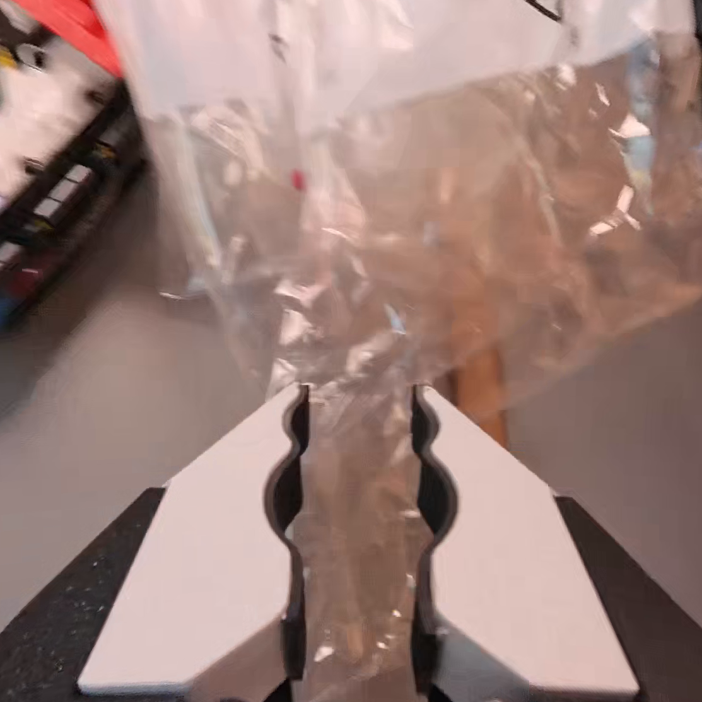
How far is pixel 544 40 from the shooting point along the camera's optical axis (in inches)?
7.30

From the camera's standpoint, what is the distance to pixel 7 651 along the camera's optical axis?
2.44 inches

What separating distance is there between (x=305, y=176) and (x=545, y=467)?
19.2 centimetres

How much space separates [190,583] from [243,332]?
4.34 inches

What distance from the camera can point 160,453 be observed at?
18.4 centimetres

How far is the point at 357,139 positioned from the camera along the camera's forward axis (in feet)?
0.566

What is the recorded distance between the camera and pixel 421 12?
0.569ft

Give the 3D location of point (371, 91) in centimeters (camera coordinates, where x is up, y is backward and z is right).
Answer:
(7.6, -17.2, 0.7)

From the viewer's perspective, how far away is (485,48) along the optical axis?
6.99 inches

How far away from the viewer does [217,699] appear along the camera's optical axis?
5.8 centimetres

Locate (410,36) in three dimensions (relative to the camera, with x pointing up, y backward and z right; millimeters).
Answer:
(92, -173, 19)

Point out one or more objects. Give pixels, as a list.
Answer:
- large clear crinkled plastic bag (415, 127)

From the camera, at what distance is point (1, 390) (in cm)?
16.8
